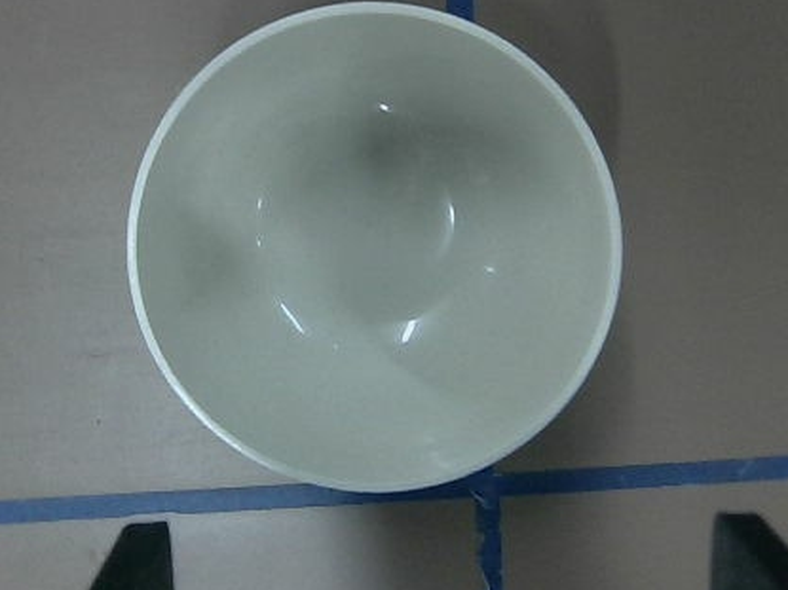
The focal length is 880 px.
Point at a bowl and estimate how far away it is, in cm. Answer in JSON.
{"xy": [375, 247], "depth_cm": 33.9}
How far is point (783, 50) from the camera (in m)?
0.327
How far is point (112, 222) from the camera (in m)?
0.336
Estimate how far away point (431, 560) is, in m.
0.359
